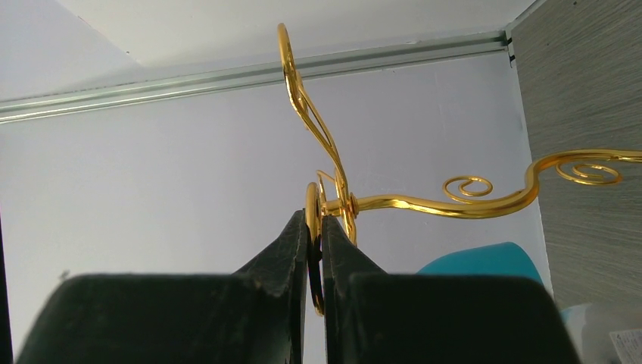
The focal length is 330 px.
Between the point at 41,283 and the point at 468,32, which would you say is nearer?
the point at 468,32

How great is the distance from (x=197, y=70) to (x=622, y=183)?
2.006 ft

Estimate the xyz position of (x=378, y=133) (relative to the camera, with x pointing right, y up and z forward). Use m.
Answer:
(0.100, 0.090, 0.593)

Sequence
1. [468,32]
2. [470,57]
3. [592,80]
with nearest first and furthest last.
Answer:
1. [592,80]
2. [468,32]
3. [470,57]

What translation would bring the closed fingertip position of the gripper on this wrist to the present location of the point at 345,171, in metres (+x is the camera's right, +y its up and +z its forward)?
(0.044, 0.038, 0.442)

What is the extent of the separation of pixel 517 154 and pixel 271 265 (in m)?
0.626

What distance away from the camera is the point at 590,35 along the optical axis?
0.377 metres

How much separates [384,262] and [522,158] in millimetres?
312

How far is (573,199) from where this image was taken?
43.8cm

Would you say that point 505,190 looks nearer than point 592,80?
No

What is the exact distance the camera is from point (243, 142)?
0.595 meters

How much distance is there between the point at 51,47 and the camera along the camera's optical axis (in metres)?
0.435

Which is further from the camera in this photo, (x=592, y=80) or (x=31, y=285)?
(x=31, y=285)

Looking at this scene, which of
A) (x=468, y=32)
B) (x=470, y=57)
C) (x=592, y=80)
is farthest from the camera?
(x=470, y=57)

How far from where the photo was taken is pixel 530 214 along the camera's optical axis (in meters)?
0.585

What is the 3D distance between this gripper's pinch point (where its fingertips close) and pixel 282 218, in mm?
451

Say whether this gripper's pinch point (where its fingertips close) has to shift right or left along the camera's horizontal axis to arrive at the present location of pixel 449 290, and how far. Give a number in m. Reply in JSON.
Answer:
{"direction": "right", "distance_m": 0.016}

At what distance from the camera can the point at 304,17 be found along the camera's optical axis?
442 mm

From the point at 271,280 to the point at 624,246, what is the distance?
467mm

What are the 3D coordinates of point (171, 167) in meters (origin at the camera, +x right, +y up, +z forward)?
(-0.277, 0.029, 0.596)

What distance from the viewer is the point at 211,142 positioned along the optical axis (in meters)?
0.595

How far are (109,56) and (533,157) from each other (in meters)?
0.660

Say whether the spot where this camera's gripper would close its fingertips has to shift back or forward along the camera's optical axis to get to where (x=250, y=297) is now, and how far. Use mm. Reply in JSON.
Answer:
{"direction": "back", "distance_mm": 115}

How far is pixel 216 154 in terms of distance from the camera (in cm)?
59.5

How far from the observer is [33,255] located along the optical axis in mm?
596

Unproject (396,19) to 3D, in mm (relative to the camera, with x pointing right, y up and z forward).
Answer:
(107, 239, 476)

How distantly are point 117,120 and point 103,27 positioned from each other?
23.3 cm
